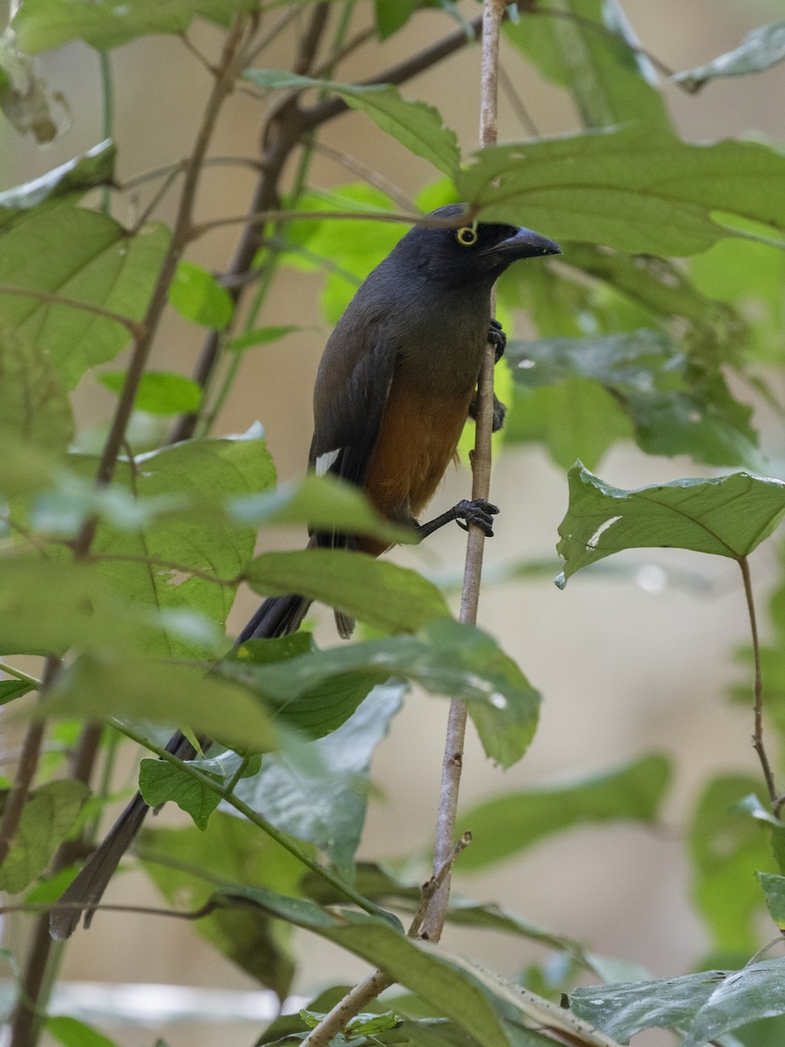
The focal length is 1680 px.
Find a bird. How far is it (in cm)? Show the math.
Location: (378, 429)
Opposite edges: (64, 937), (494, 225)
Span in the image = √((494 − 64)² + (937 − 225)²) = 832 px
Real span ≈ 34.0 cm
Depth = focal length × real span / span in the image = 1680 × 34.0 / 832 = 68.7 cm
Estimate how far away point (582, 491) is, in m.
0.453
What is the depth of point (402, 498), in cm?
71.8
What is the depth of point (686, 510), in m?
0.465
